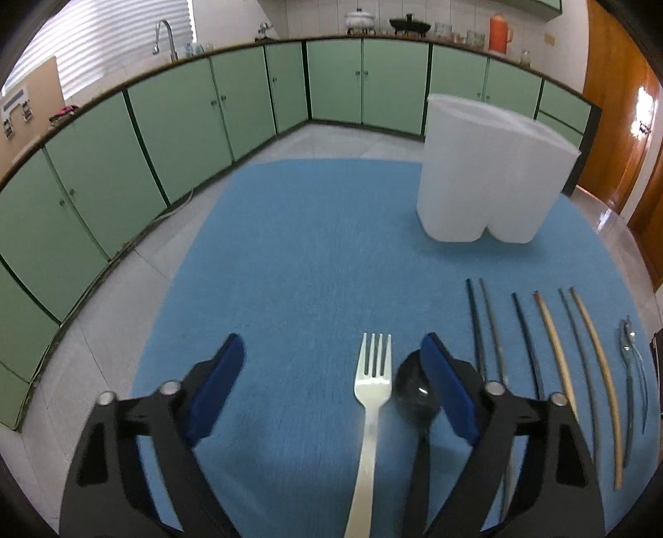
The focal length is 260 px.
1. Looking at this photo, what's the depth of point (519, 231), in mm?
213 mm.
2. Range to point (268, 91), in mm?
1342 mm.
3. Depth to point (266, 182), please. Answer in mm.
305 mm.
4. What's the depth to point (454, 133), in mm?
149 mm.
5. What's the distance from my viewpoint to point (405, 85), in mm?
1318 mm.
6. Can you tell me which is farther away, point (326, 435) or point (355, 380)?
Point (355, 380).
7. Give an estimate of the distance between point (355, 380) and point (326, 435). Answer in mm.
40 mm.
